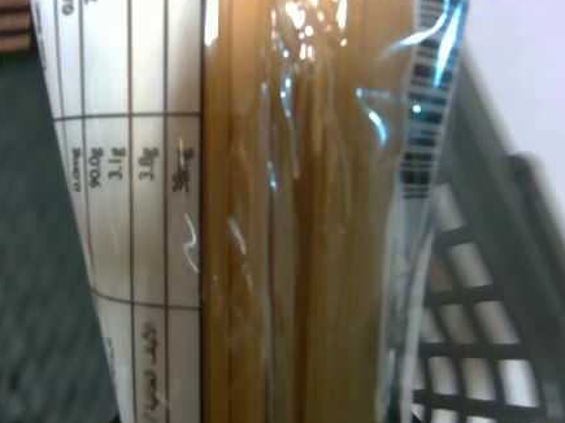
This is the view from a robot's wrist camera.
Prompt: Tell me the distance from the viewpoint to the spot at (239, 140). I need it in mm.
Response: About 56 mm

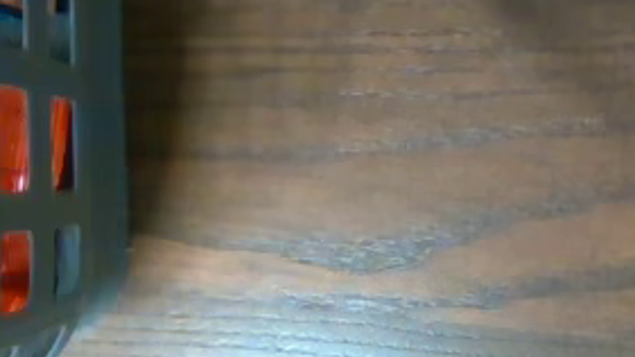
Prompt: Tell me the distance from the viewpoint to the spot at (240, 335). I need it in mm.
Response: About 250 mm

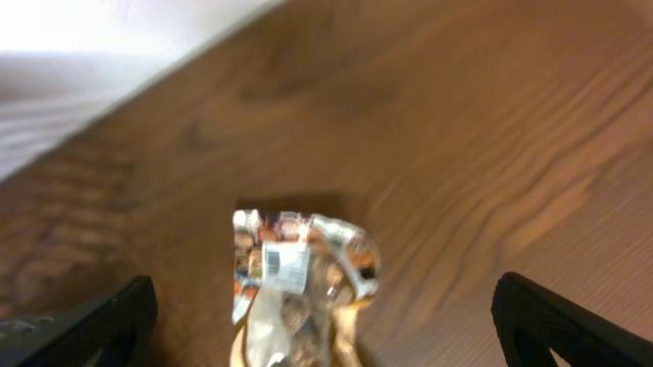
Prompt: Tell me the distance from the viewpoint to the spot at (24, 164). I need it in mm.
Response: About 341 mm

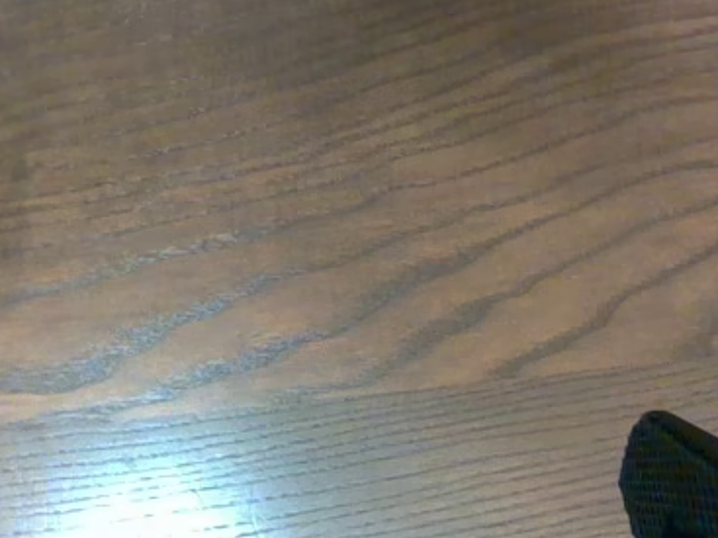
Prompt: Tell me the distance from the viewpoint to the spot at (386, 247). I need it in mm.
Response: About 239 mm

